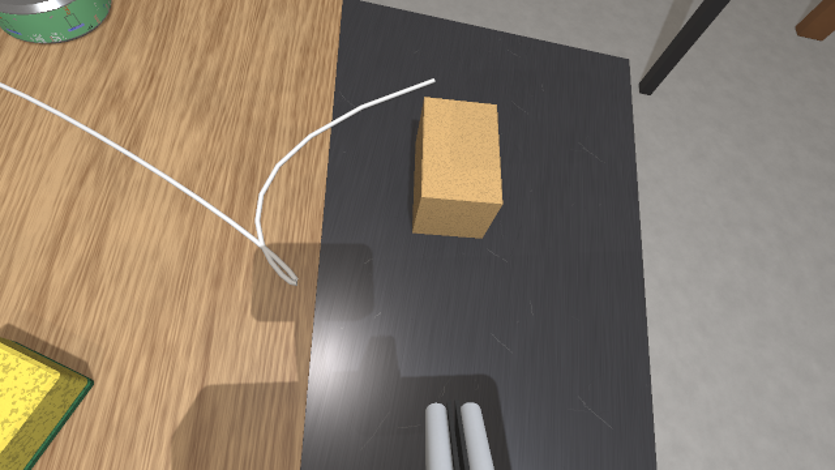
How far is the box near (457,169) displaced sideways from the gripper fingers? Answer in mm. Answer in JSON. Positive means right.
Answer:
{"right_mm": 18}
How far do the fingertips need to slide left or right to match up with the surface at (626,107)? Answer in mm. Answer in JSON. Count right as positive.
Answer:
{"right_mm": 186}
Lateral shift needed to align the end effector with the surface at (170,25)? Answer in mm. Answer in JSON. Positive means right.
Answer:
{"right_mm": -218}
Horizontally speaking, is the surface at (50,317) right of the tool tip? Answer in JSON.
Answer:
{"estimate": false}
